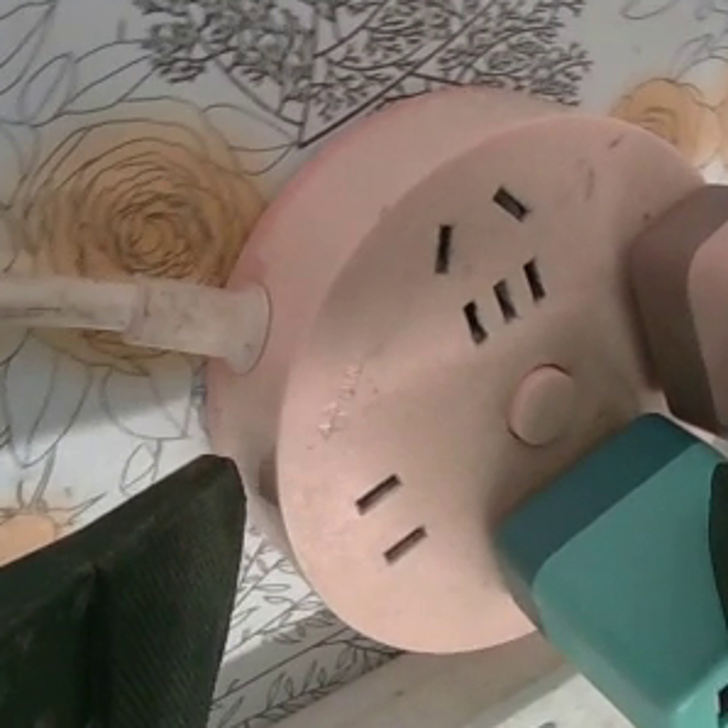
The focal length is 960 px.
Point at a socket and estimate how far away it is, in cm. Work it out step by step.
Pixel: (455, 350)
Edges: (308, 575), (575, 112)
Span in pixels = √((575 - 308)² + (575 - 112)²) = 534 px
True span ≈ 8.4 cm
Distance from the camera = focal length × true span / span in pixels = 960 × 8.4 / 534 = 15.1 cm
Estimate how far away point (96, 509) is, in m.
0.16
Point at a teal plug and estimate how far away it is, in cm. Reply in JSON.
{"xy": [607, 563], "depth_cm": 15.7}
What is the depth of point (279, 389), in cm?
13.9
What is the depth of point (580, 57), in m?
0.18
